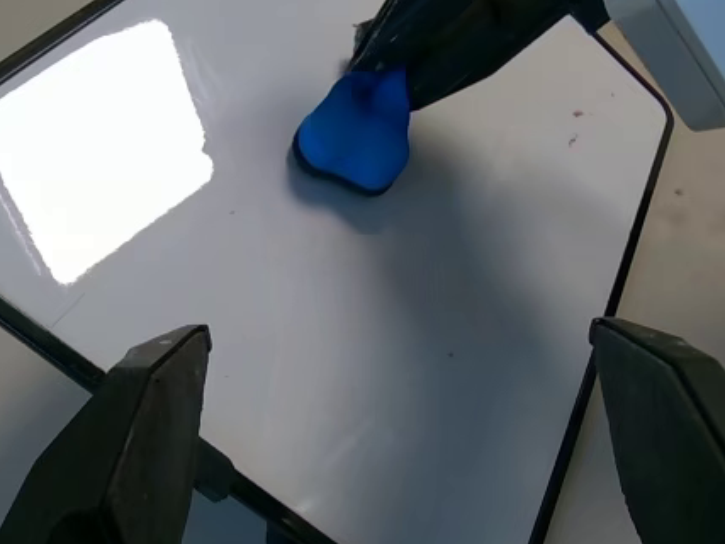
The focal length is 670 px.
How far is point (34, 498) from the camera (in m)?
0.079
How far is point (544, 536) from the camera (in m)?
0.203
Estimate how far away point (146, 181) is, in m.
0.190
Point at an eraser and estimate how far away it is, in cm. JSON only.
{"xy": [355, 140], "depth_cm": 22.1}
